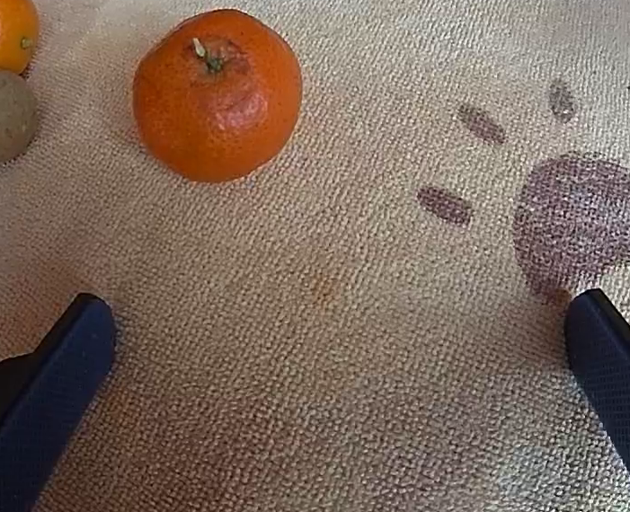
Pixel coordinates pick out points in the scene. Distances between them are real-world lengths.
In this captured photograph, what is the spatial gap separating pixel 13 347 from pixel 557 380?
0.403 feet

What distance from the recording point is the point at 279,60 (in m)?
0.114

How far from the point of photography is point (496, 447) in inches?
4.11

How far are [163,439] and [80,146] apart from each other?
0.081m

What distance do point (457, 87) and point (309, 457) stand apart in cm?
10.1

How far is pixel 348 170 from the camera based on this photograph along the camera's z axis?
0.133m

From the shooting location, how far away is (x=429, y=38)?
0.149m

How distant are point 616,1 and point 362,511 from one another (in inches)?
6.68

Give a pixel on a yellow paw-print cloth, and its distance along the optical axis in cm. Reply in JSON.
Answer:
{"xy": [359, 454], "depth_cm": 10.7}

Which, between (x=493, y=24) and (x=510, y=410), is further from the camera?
(x=493, y=24)

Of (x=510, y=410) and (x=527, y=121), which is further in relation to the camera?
(x=527, y=121)

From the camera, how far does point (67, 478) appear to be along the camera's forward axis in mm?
105

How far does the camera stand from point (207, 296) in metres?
0.122

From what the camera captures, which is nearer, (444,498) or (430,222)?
(444,498)

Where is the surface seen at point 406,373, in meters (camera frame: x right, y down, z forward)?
(0.019, 0.025, 0.113)

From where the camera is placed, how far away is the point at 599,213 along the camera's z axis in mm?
124

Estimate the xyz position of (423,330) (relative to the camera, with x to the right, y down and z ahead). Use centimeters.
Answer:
(2.3, 1.6, 11.6)

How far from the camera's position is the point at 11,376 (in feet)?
0.275
